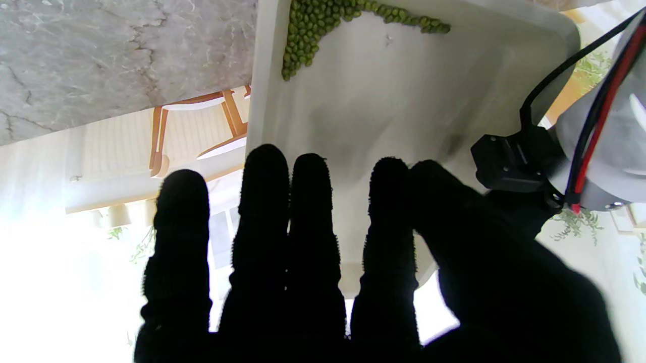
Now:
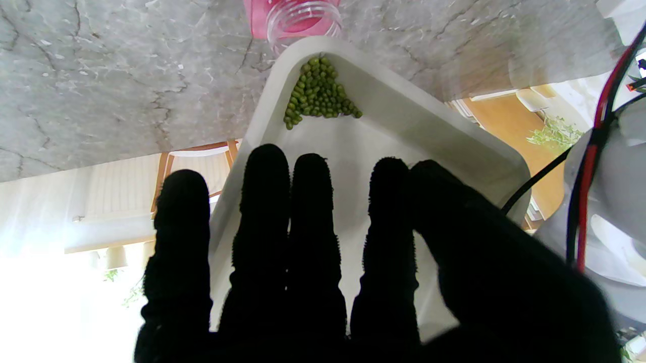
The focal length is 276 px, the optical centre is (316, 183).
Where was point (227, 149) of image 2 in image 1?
[223, 100]
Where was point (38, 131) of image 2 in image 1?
[16, 83]
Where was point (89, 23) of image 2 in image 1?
out of view
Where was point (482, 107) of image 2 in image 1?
hidden
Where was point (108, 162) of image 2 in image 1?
[100, 120]
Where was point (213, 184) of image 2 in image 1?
[211, 139]
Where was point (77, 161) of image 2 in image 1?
[67, 119]
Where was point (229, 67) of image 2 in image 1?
out of view
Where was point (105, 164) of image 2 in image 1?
[97, 122]
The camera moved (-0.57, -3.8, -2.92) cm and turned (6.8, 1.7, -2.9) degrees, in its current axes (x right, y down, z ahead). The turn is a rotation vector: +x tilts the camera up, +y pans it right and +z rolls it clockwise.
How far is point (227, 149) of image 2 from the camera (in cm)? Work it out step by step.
In image 1: (223, 100)
Lens distortion: small
Corrected for the turn = (223, 100) rotated by (-6.8, -1.7, 2.9) degrees = (220, 129)
Parallax in y = 129 - 149 = -20 px
Pixels from centre = 129 - 183 = -54 px
Depth = (focal length × move down - pixels from centre × move ahead) / parallax = (276 × (-3.8) - (-54) × (-2.92)) / (-20) = (-1048.8 - 157.68) / (-20) = -1206.48 / (-20) = 60.3 cm
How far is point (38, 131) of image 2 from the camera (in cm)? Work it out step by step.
In image 1: (16, 83)
Lens distortion: too large to triangulate
Depth by eye ≈ 40.6 cm
